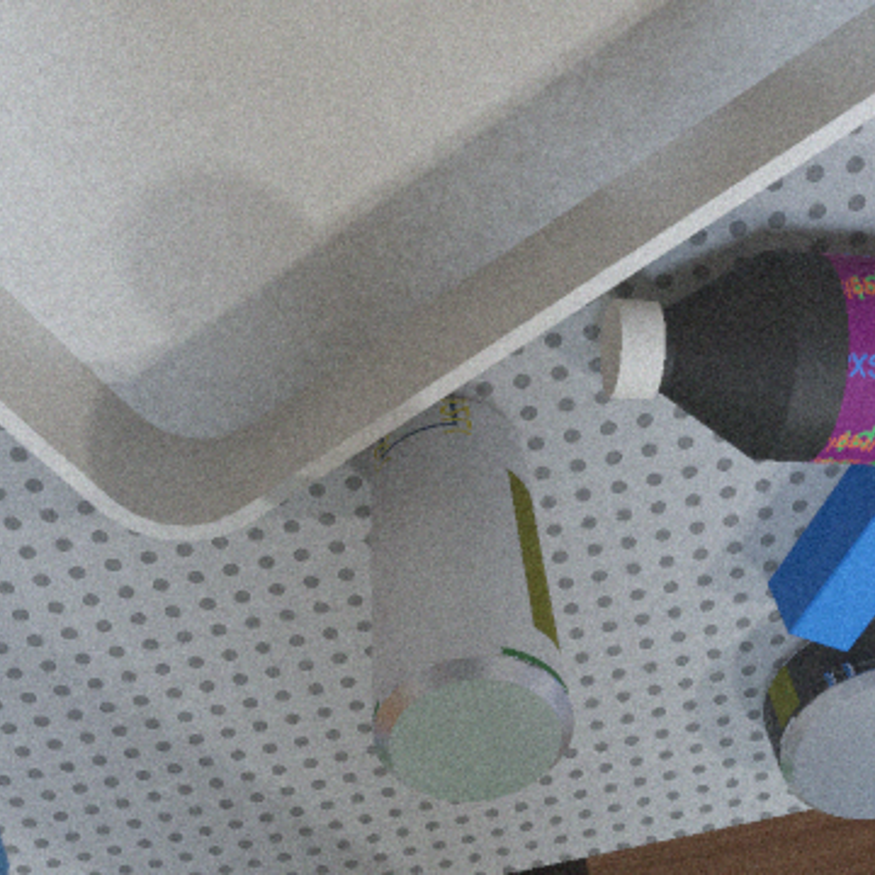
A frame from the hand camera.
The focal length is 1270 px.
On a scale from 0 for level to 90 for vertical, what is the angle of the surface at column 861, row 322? ~49 deg
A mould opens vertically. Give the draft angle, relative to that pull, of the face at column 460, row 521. ~0 deg
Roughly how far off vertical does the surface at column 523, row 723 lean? ~90 deg
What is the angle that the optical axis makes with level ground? ~57 deg
